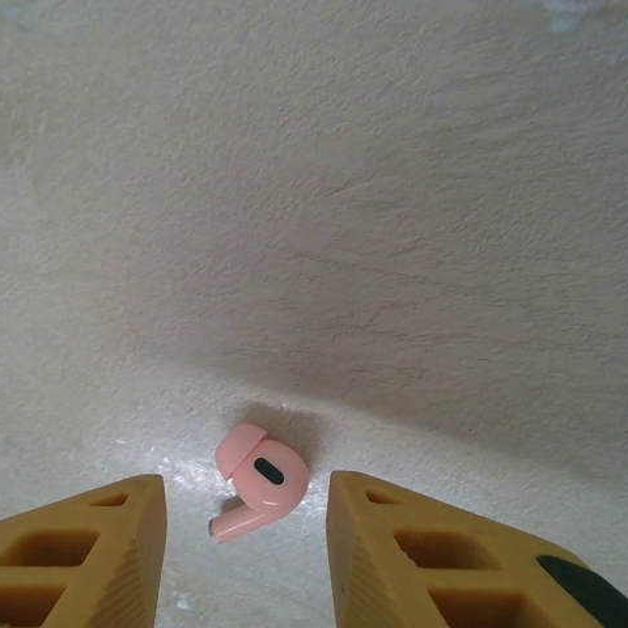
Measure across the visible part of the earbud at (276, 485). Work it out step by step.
True span ≈ 1.6 cm
Edge pixels: (231, 482), (307, 487)
Span in the image = √((307 - 231)² + (487 - 482)²) = 76 px
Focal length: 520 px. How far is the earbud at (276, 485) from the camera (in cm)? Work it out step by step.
Distance from the camera = focal length · true span / span in the image = 520 · 1.6 / 76 = 10.9 cm
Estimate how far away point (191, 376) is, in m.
0.123
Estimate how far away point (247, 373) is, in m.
0.118
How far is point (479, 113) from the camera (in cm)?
9.4
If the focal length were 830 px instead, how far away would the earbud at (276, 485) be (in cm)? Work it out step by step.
Distance from the camera = focal length · true span / span in the image = 830 · 1.6 / 76 = 17.5 cm
